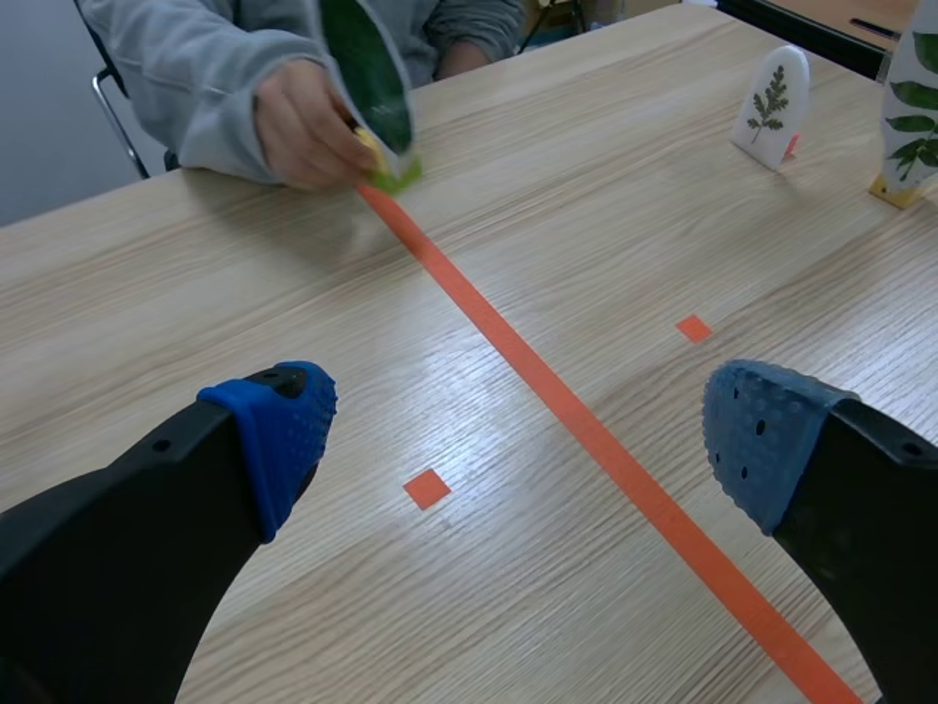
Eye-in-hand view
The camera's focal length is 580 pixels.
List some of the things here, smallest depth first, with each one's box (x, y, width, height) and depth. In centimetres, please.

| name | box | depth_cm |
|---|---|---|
| orange tape strip | [359, 186, 503, 518] | 27.5 |
| orange tape square | [405, 469, 46, 41] | 33.1 |
| orange tape square | [676, 315, 36, 28] | 40.4 |

